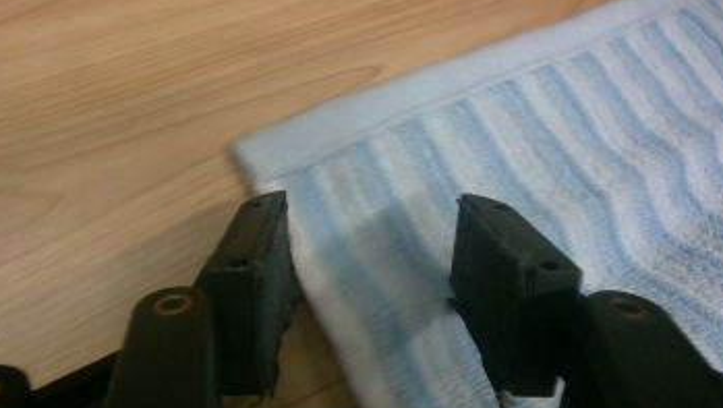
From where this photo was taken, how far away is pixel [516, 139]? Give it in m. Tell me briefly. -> From the viewpoint of this photo, pixel [516, 139] is 0.141 metres away.
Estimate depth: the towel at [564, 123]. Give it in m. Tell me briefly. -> In camera coordinates, the towel at [564, 123] has a depth of 0.149 metres.
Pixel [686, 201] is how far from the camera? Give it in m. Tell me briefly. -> Pixel [686, 201] is at a depth of 0.148 metres.
